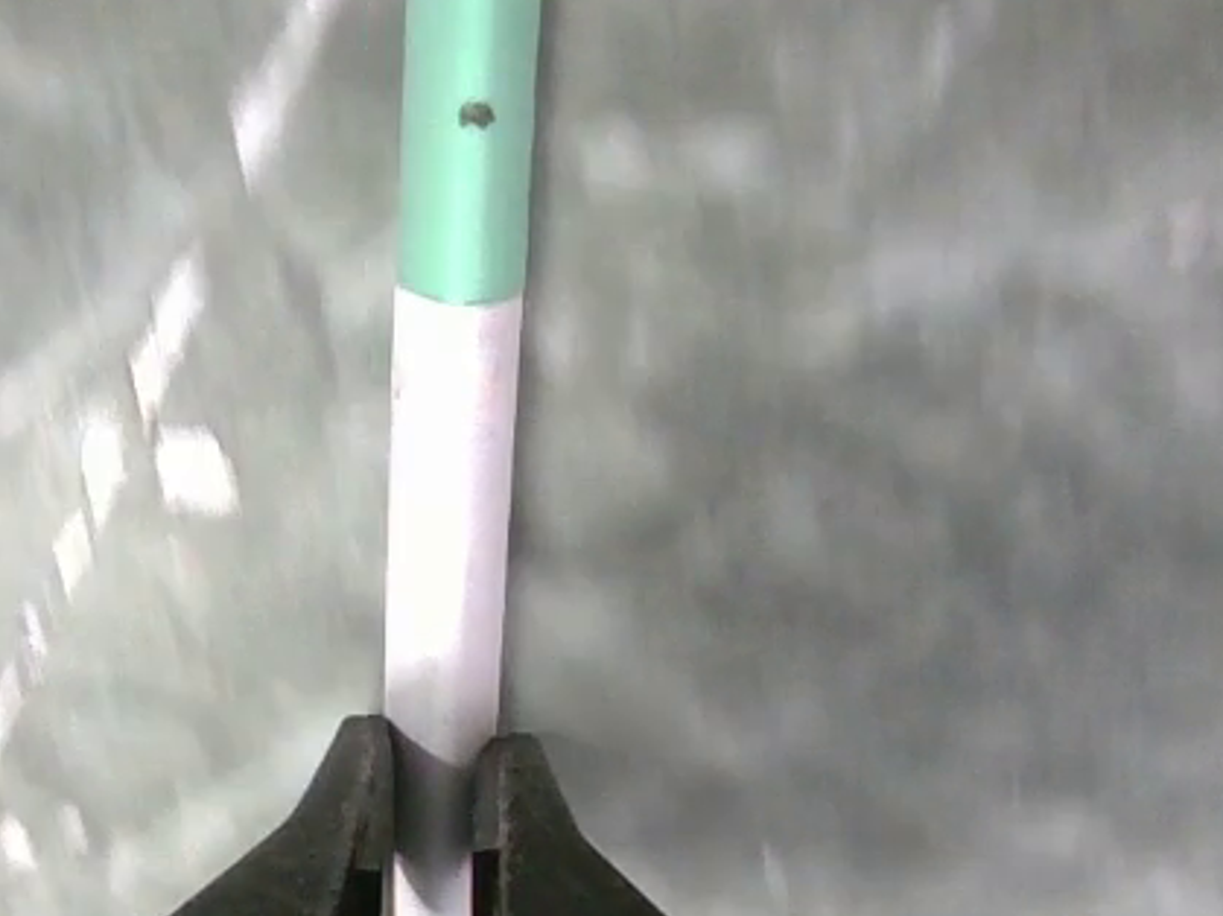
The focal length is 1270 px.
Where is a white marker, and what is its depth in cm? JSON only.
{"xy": [462, 97], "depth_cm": 11.5}
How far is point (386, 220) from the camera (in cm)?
12.8
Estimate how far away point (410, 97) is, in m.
0.119
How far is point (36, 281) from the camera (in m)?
0.133
